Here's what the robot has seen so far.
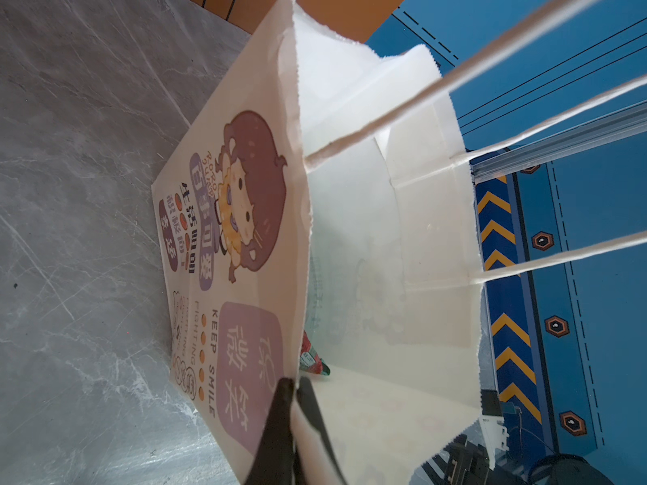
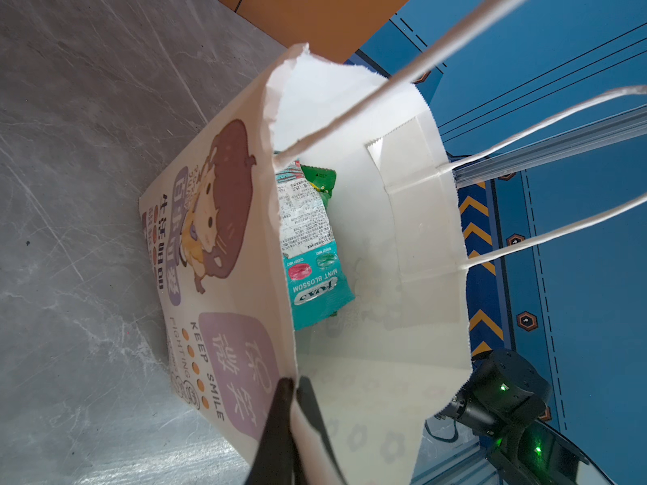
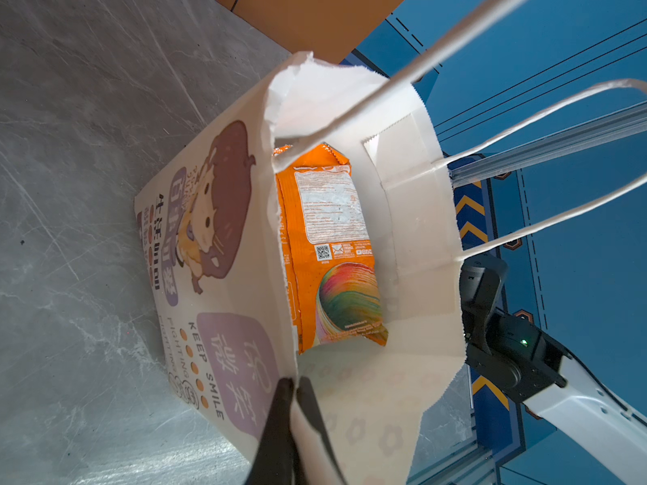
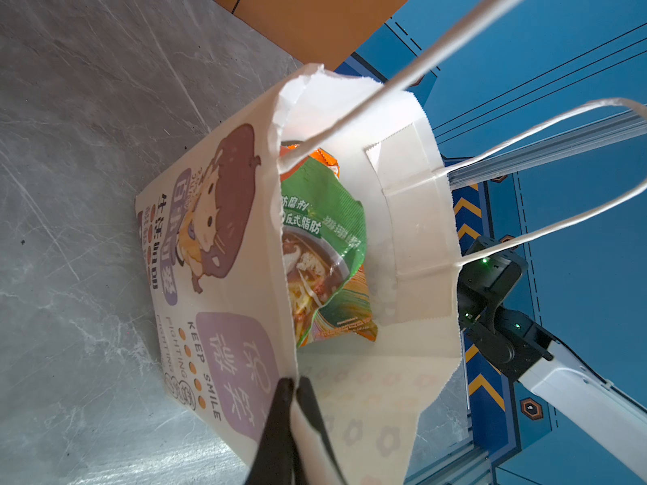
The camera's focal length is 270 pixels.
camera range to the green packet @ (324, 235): 206 mm
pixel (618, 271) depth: 684 mm
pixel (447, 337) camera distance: 234 mm
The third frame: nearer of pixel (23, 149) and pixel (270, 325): Pixel (270, 325)
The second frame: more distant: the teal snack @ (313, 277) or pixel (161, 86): Pixel (161, 86)
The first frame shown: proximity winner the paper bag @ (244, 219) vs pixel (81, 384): The paper bag @ (244, 219)
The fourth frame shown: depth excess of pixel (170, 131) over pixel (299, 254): 134 mm
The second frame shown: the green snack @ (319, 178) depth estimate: 274 mm
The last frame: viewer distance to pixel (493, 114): 681 mm
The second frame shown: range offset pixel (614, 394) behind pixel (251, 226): 561 mm
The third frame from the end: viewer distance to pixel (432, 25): 457 mm
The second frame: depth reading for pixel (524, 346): 785 mm
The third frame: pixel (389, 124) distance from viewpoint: 235 mm
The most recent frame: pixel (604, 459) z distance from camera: 661 mm
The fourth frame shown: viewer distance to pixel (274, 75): 459 mm
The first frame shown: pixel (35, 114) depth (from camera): 244 mm
